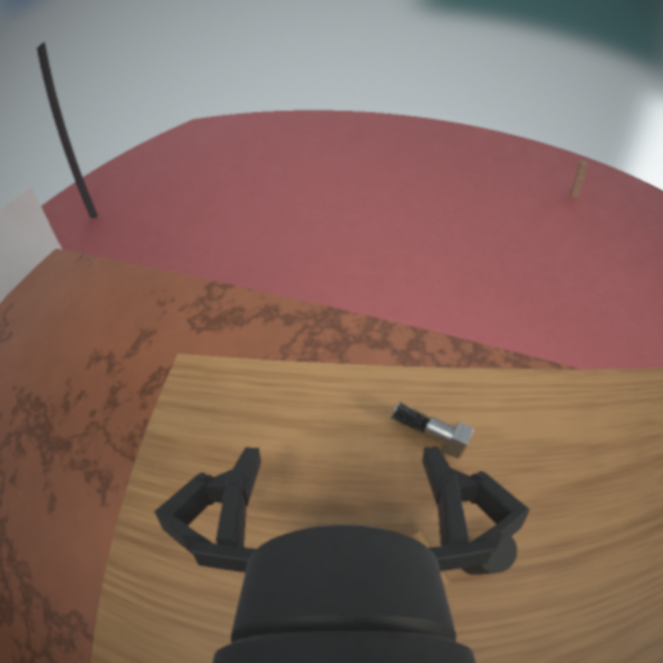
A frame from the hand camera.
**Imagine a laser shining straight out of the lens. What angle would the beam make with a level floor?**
Approximately 48°

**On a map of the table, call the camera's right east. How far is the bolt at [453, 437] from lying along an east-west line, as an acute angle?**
Approximately 34°

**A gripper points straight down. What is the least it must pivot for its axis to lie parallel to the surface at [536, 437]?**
Approximately 90°

